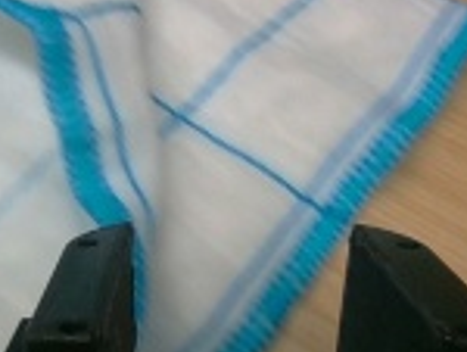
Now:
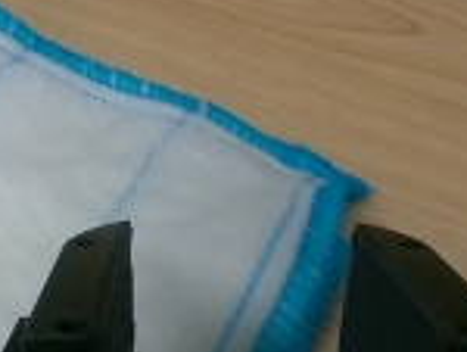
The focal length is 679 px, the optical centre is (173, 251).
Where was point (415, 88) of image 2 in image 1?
out of view
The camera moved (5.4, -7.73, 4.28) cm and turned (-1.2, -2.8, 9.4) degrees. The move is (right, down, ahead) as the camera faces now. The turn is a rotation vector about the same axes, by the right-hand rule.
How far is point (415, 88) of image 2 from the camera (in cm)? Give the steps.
Match in image 1: out of view, so can't triangulate
Depth: about 16.1 cm
